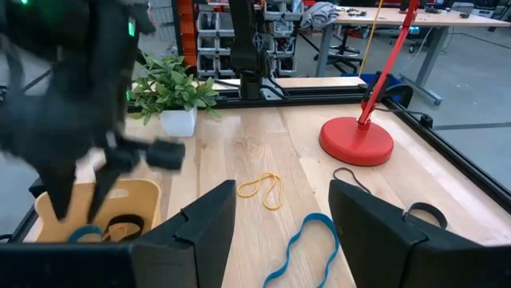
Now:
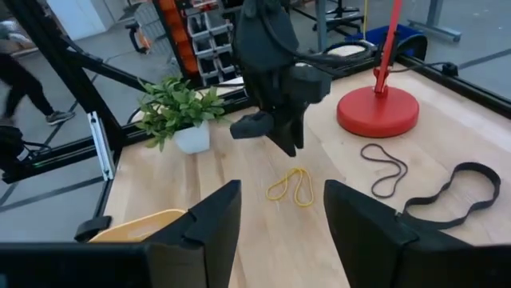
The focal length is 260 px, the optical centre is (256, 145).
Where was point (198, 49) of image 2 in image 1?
[201, 45]
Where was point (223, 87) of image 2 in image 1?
[219, 84]
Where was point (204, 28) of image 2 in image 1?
[213, 27]
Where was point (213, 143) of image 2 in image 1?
[197, 132]
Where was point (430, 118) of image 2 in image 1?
[400, 159]
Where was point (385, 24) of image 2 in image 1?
[379, 70]
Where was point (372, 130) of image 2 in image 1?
[348, 156]
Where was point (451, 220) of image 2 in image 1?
hidden
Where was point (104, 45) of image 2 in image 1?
hidden
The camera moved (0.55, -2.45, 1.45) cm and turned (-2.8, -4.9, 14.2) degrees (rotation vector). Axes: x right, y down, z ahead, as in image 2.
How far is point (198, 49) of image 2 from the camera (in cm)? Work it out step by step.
Match in image 1: (201, 45)
Lens distortion: small
Without the rotation = (201, 45) rotated by (2.8, 4.9, -14.2) degrees = (199, 46)
Disparity in y = 46 - 49 = -3 px, too small to triangulate
Depth by eye ≈ 208.3 cm
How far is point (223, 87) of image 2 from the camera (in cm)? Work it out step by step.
Match in image 1: (219, 84)
Lens distortion: small
Without the rotation = (219, 84) rotated by (2.8, 4.9, -14.2) degrees = (226, 80)
Disparity in y = 80 - 87 = -7 px, too small to triangulate
Depth by eye ≈ 72.5 cm
